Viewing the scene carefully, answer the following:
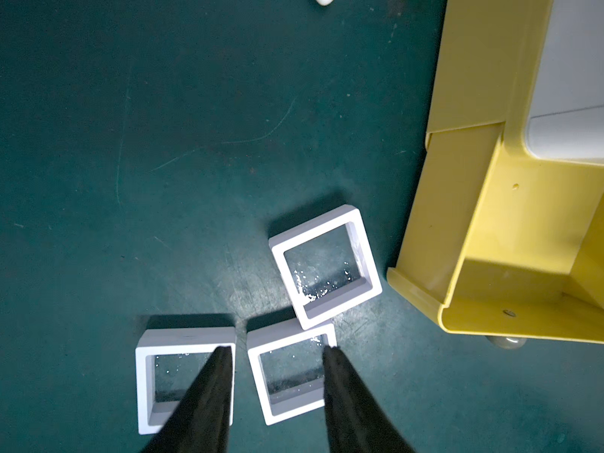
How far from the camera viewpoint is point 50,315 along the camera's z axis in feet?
0.535

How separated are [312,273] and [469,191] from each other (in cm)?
11.6

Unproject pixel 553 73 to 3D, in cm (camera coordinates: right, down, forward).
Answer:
(11.4, -6.5, 12.5)

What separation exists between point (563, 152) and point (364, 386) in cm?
13.9

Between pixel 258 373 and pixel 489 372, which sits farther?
pixel 489 372

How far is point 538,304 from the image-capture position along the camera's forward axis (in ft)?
0.872

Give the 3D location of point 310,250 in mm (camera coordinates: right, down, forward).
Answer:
(6, 17, 200)

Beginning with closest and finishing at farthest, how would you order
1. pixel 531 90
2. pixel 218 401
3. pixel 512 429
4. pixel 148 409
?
pixel 218 401
pixel 531 90
pixel 148 409
pixel 512 429

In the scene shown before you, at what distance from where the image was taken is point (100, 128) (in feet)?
0.486

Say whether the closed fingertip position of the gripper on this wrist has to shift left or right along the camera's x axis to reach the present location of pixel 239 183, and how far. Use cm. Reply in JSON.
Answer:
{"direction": "left", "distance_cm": 3.6}

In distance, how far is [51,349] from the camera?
0.168 metres

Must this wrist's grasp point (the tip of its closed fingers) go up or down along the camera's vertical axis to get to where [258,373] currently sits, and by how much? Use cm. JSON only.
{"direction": "down", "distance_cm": 5.6}

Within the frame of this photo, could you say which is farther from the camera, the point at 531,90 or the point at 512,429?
the point at 512,429

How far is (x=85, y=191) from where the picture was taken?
0.503 feet

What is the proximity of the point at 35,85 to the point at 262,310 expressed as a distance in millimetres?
202

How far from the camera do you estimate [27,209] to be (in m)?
0.147

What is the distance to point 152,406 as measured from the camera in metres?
0.190

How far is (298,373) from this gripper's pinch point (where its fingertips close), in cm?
14.1

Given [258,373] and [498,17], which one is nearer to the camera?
[498,17]

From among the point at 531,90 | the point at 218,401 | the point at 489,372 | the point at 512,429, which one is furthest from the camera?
the point at 512,429

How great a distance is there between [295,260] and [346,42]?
15.0 cm

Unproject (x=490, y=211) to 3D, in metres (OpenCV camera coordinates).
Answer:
(0.160, -0.013, 0.232)

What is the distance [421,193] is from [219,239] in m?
0.156

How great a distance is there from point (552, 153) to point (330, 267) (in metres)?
0.139

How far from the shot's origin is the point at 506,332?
19.2 centimetres

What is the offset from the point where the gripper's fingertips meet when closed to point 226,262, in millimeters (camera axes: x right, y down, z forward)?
(-49, -23, 91)

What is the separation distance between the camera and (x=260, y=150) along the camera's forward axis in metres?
0.176
